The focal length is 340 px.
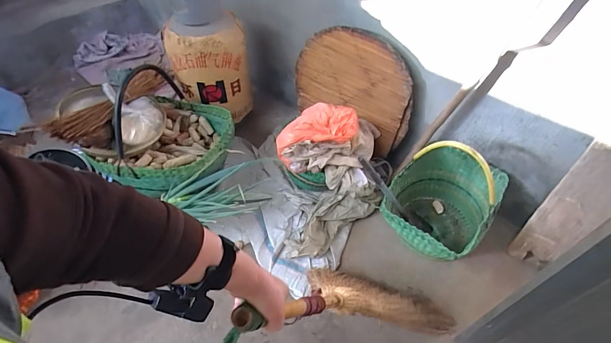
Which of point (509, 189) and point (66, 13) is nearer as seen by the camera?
point (509, 189)

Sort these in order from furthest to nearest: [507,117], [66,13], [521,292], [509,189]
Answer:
1. [66,13]
2. [509,189]
3. [507,117]
4. [521,292]

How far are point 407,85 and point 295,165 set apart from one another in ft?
1.628

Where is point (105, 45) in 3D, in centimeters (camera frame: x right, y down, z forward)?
(-130.3, -82.1, 223.6)

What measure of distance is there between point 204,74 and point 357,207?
33.31 inches

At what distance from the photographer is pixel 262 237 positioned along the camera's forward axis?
1.354 meters

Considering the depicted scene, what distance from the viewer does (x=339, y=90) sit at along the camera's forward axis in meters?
1.415

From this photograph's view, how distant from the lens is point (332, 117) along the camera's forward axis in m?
1.192

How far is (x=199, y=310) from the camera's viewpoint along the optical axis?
0.411 meters

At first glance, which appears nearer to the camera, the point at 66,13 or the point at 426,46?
the point at 426,46

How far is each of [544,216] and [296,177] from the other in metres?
0.924

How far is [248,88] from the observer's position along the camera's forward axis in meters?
1.774

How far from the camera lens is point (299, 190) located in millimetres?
1443

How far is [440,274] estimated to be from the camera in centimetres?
130.3

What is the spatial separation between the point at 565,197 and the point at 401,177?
51.5 cm

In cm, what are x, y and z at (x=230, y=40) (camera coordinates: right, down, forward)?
(-31.1, -54.2, 142.2)

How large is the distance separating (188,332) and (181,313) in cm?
84.3

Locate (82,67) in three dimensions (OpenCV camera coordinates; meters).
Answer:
(-1.424, -0.665, 2.199)

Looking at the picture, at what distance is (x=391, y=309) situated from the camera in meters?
0.986

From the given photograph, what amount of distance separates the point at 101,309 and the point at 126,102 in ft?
2.390

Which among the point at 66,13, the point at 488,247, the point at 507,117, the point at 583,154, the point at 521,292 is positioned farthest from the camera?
the point at 66,13

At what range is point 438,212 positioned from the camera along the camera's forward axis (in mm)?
1445

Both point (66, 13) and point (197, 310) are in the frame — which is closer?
point (197, 310)
